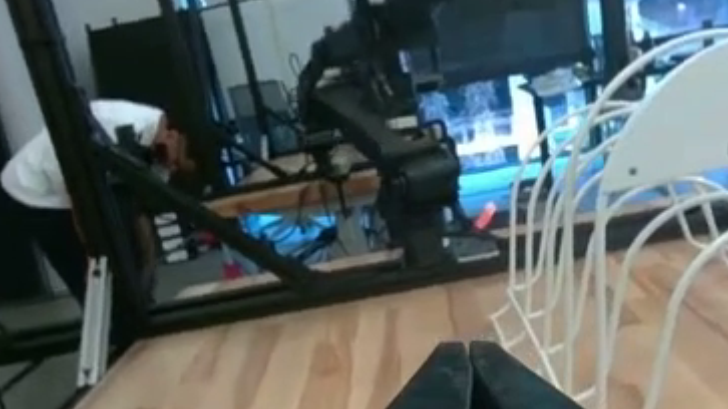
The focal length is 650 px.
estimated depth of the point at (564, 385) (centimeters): 45
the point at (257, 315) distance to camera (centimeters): 79
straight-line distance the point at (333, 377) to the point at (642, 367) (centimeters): 27
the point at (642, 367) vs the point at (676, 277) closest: point at (642, 367)
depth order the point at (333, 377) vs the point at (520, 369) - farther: point at (333, 377)
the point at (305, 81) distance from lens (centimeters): 90
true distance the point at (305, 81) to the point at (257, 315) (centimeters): 32
